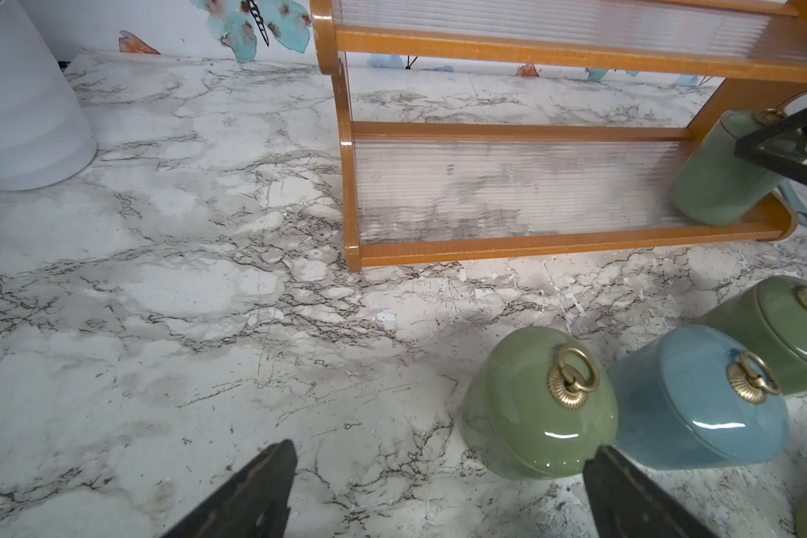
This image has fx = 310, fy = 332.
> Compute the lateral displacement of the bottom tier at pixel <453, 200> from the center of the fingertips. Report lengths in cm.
1.7 cm to the right
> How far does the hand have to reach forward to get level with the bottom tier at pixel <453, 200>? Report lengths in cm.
27.6 cm
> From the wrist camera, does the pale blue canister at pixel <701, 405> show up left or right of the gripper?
Right
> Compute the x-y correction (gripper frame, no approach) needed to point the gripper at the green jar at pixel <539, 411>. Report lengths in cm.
5.0 cm to the right; 3.6 cm down
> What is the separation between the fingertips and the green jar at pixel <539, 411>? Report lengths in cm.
7.8 cm
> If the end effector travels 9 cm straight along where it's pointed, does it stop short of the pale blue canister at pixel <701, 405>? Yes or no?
No
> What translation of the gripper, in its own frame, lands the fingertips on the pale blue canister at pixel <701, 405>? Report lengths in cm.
14.6 cm to the right; 4.7 cm down; 6.1 cm forward
